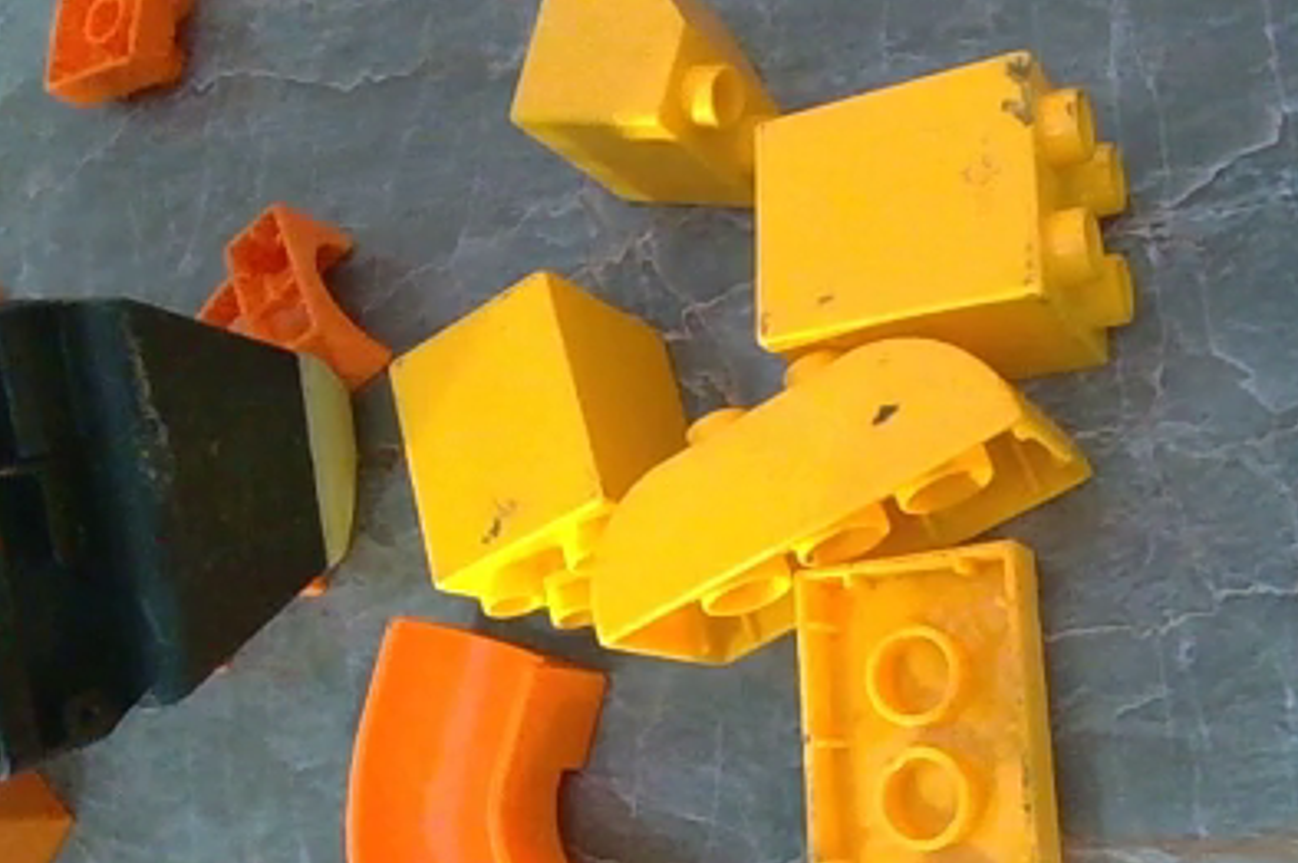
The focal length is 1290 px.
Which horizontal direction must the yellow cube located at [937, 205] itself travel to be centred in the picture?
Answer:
left
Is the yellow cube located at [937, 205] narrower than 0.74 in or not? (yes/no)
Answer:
no
